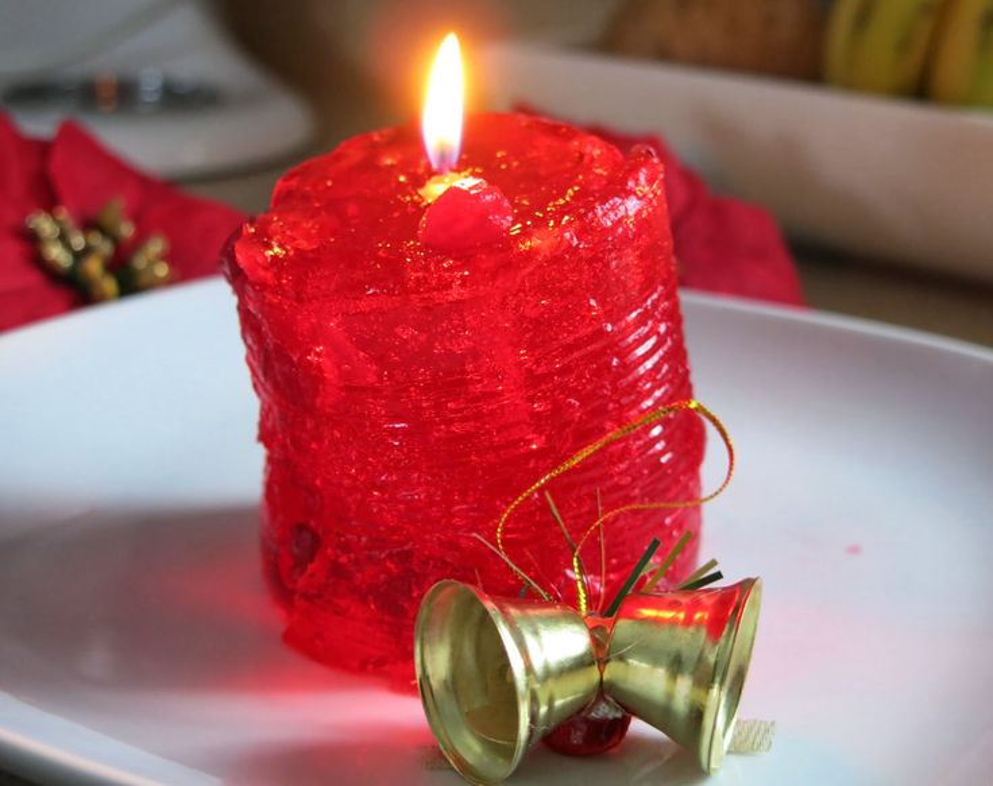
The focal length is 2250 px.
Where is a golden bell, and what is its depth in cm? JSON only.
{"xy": [686, 662], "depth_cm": 29.3}
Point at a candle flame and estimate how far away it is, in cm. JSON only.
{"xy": [444, 107], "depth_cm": 34.8}
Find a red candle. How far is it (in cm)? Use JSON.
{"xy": [458, 370], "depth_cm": 32.2}
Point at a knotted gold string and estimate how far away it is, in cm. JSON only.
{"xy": [629, 507], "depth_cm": 32.4}
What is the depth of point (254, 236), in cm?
33.5
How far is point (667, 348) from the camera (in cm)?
34.8
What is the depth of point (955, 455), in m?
0.391
